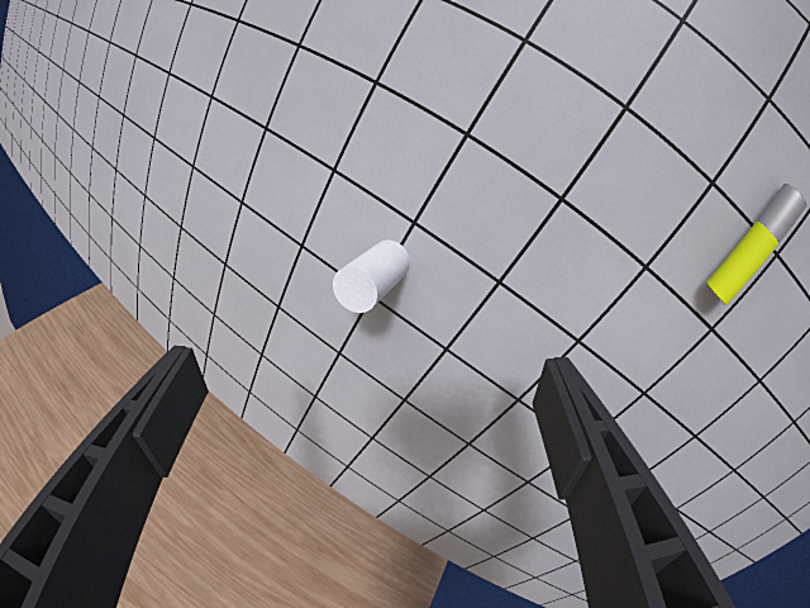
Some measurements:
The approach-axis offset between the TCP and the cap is 1.4 inches.
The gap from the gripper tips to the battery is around 4.8 inches.
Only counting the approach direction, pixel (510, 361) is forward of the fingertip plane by 1.7 inches.
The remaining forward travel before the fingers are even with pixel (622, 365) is 1.2 inches.
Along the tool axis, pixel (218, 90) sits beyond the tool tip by 3.9 inches.
